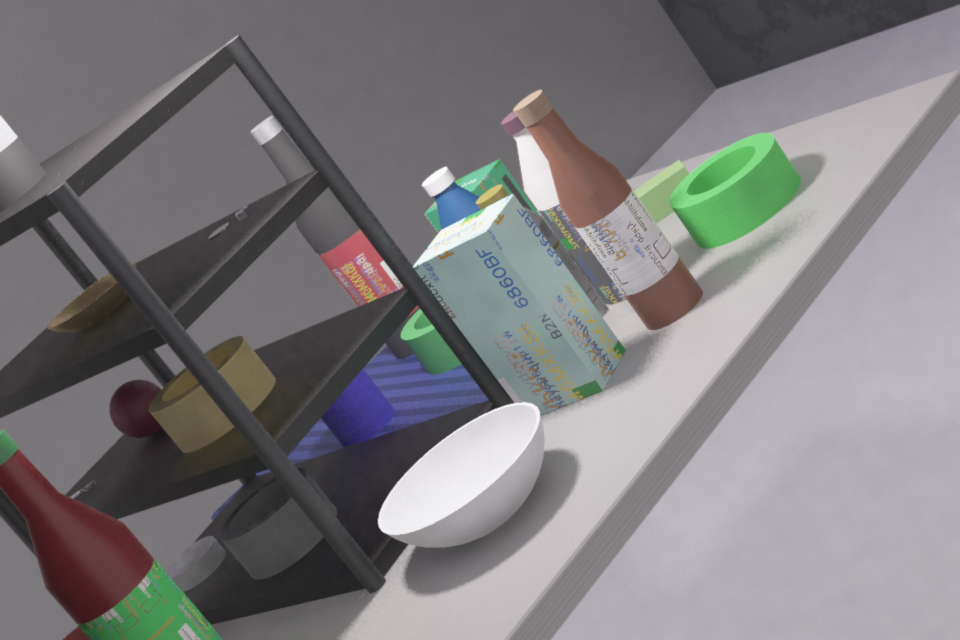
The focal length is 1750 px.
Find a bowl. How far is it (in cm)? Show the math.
Location: (467, 476)
Endpoints: (399, 540), (542, 426)
Span in the image = √((542 - 399)² + (540 - 426)²) = 183 px
Actual span ≈ 14.4 cm
Depth = focal length × actual span / span in the image = 1750 × 14.4 / 183 = 137.7 cm
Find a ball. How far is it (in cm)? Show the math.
Location: (134, 408)
Endpoints: (134, 380), (135, 437)
Span in the image = √((135 - 134)² + (437 - 380)²) = 57 px
Actual span ≈ 5.5 cm
Depth = focal length × actual span / span in the image = 1750 × 5.5 / 57 = 168.9 cm
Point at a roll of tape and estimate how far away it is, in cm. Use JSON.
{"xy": [196, 563], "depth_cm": 168.8}
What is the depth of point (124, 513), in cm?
158.1
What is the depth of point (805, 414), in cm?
318.7
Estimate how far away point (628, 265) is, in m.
1.520
